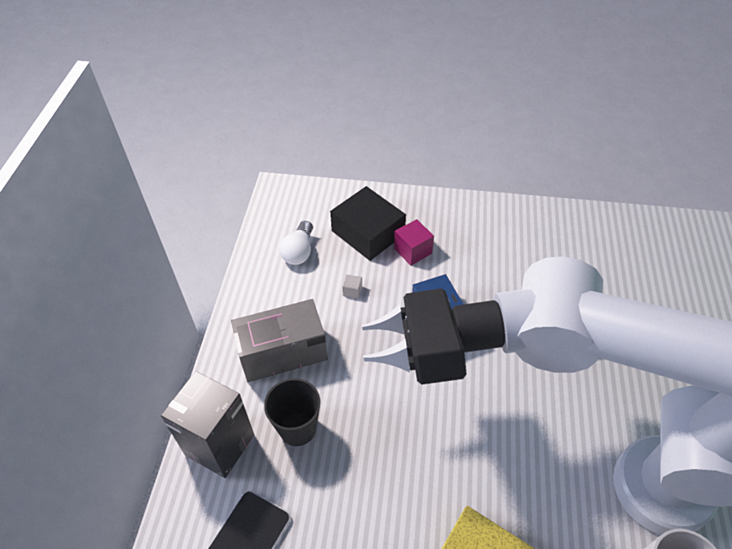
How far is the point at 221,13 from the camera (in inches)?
110.40

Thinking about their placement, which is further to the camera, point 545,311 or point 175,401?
point 175,401

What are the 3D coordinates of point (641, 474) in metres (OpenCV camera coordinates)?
(0.355, 0.257, 0.813)

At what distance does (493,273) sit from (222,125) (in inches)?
61.86

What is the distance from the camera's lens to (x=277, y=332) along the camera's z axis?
90.4 centimetres

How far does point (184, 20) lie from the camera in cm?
277.4

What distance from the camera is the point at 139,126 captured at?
2.332 m

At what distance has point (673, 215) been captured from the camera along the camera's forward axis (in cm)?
113.9

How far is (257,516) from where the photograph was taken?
2.660ft

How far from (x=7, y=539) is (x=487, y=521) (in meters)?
0.745

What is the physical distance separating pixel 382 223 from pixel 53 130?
0.544 meters

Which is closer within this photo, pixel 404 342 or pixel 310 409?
pixel 404 342

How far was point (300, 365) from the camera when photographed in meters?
0.948

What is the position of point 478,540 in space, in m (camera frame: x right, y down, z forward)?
(0.138, 0.326, 0.772)

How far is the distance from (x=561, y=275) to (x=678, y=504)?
0.328 m

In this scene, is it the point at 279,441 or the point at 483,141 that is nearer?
the point at 279,441

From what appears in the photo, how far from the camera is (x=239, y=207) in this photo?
2.073 m

